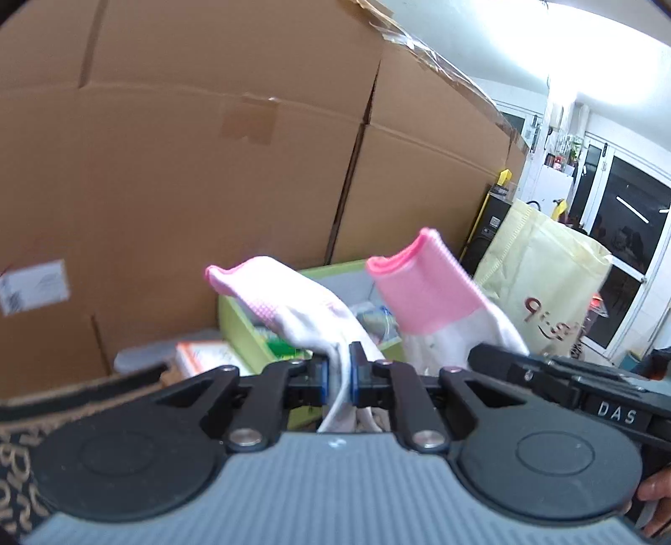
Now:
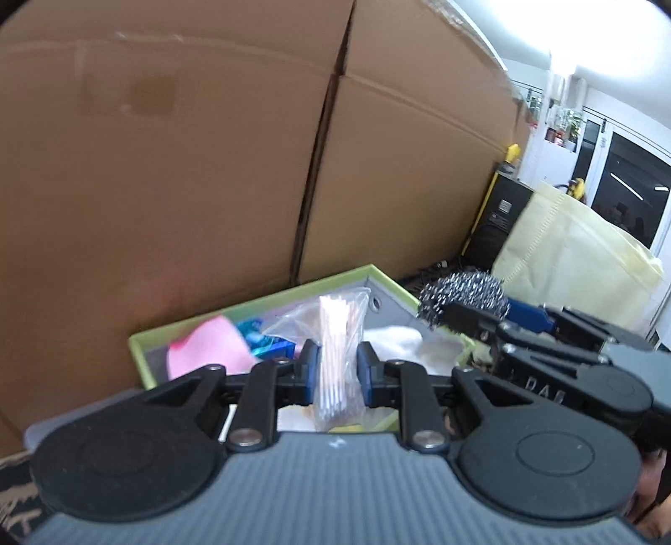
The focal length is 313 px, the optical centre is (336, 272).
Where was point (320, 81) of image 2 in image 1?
[353, 128]
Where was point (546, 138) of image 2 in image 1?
[545, 163]
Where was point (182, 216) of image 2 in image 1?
[267, 209]
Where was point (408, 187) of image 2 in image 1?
[410, 202]
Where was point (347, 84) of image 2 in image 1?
[370, 130]
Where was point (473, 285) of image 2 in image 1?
moved
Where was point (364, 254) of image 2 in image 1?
[377, 251]
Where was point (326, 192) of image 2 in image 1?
[353, 202]
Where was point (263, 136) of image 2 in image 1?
[318, 163]
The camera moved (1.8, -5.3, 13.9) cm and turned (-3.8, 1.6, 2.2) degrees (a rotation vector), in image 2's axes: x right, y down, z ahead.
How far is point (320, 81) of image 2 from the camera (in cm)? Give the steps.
Match in image 1: (353, 128)
Lens distortion: too large to triangulate
Depth ≈ 22.6 cm
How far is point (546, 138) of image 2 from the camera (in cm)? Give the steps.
Match in image 1: (545, 163)
Lens distortion: too large to triangulate
Depth ≈ 129.1 cm
